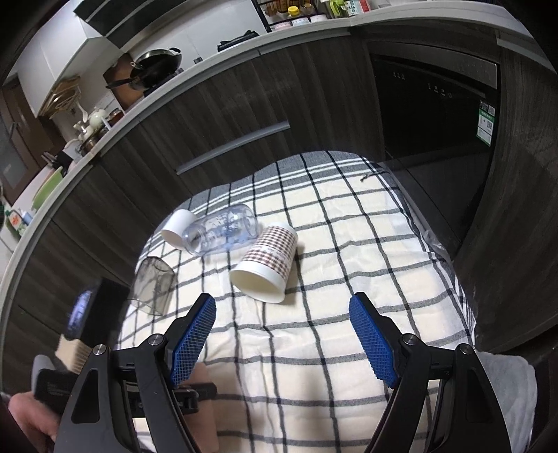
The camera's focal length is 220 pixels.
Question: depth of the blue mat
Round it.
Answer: There isn't a blue mat in this view.

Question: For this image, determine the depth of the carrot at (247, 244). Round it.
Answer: I'd need a view that shows the carrot, and this one doesn't.

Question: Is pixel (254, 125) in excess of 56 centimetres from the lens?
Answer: Yes.

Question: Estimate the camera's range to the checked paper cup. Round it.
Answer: Approximately 24 centimetres.

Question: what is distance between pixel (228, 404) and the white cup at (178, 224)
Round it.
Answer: Best guess: 32 centimetres.

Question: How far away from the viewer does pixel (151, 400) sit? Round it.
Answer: Depth: 4 centimetres.

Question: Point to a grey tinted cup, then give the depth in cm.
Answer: (153, 285), 31 centimetres

